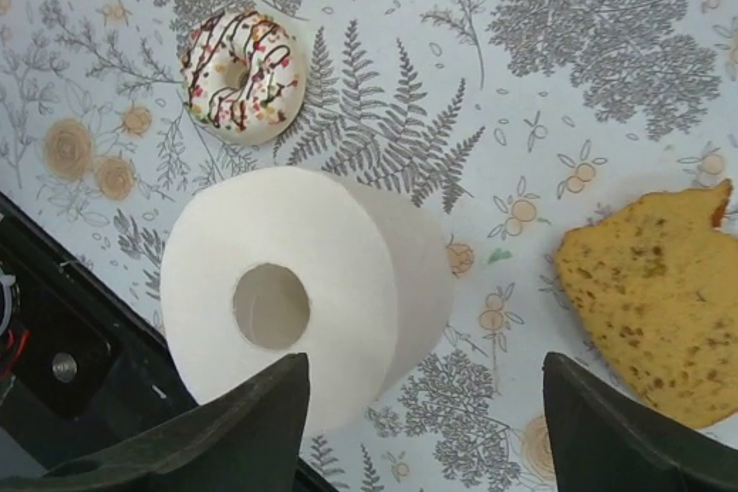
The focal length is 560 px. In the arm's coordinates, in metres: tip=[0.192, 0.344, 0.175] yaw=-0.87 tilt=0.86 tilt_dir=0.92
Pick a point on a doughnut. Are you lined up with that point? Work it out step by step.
Doughnut: at (241, 61)
Going straight down, the gripper lands at: (500, 319)
Gap right in the picture ≈ -0.138 m
Gap up in the picture ≈ 0.140 m
Picture right, in the arm's axes = (cos(yaw), sin(yaw)) = (cos(-0.87), sin(-0.87)) = (0.645, -0.764)
Picture up, in the arm's axes = (-sin(yaw), cos(yaw)) = (0.764, 0.645)
Move = gap right × picture right + gap up × picture up = -0.138 × (0.645, -0.764) + 0.140 × (0.764, 0.645) = (0.018, 0.196) m
New position = tip + move = (0.192, 0.344) + (0.018, 0.196) = (0.210, 0.540) m
Distance to move = √(0.018² + 0.196²) = 0.197 m
Lined up (within 0.02 m)? 0.197 ≥ 0.02, so no
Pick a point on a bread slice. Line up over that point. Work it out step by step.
Bread slice: at (683, 307)
Going straight down, the gripper lands at: (500, 319)
Gap right in the picture ≈ 0.089 m
Gap up in the picture ≈ 0.009 m
Picture right, in the arm's axes = (cos(yaw), sin(yaw)) = (cos(-0.87), sin(-0.87)) = (0.645, -0.764)
Picture up, in the arm's axes = (-sin(yaw), cos(yaw)) = (0.764, 0.645)
Move = gap right × picture right + gap up × picture up = 0.089 × (0.645, -0.764) + 0.009 × (0.764, 0.645) = (0.064, -0.062) m
New position = tip + move = (0.192, 0.344) + (0.064, -0.062) = (0.256, 0.282) m
Distance to move = √(0.064² + (-0.062)²) = 0.089 m
Lined up to begin with (within 0.02 m)? 0.089 ≥ 0.02, so no
